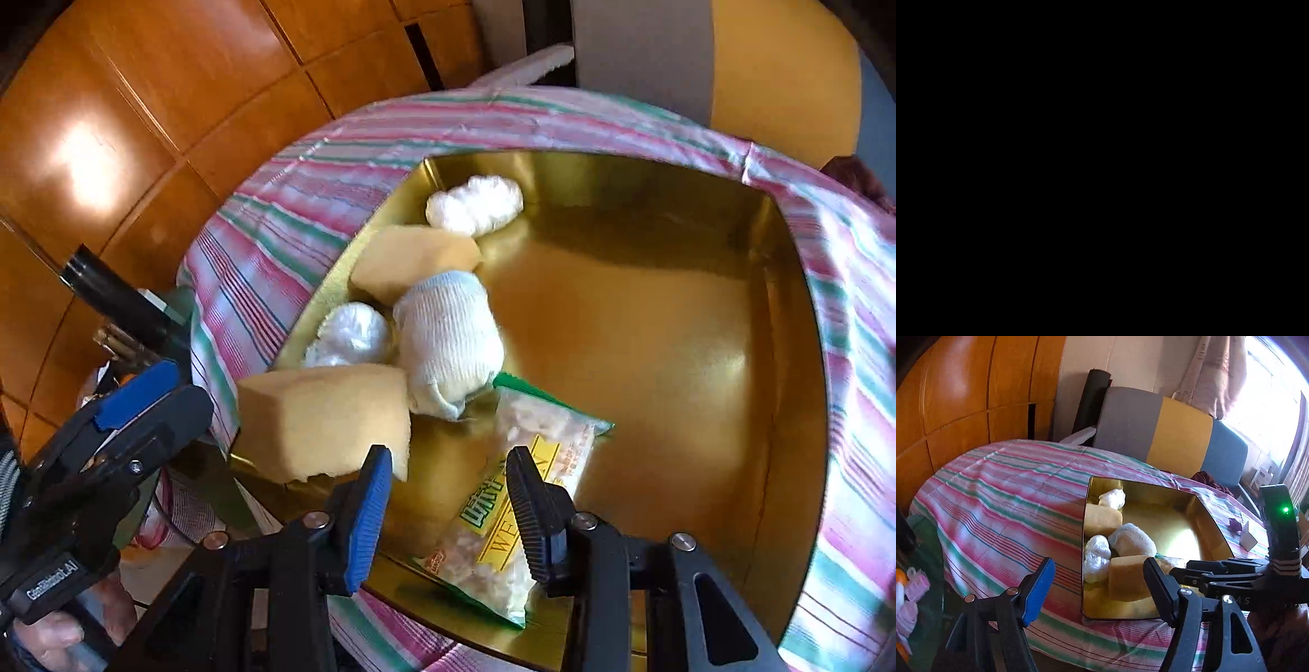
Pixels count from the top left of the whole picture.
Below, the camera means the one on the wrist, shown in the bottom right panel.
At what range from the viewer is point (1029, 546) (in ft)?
0.77

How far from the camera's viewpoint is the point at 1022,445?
533mm

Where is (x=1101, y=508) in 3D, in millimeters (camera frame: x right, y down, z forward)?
(4, -12, 268)

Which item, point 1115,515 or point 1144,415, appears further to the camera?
point 1144,415

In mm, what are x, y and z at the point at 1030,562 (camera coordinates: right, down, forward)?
(-101, 68, 213)

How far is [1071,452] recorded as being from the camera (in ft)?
1.71

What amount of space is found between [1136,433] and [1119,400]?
0.25m

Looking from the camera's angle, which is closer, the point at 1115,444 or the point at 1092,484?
the point at 1092,484

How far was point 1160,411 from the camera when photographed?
2.560ft

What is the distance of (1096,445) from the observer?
98.9cm

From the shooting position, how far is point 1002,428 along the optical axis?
2.302 feet

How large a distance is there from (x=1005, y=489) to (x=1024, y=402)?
0.85 metres

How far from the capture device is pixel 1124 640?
0.15 metres

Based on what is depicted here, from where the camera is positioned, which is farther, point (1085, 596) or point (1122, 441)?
point (1122, 441)

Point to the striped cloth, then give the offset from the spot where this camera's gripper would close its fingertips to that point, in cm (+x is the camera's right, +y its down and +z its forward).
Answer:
(999,496), offset (-22.6, -8.0, 17.8)

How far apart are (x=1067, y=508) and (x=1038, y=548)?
0.357 ft

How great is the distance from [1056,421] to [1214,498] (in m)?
1.34

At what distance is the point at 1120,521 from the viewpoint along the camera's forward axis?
25.6 cm
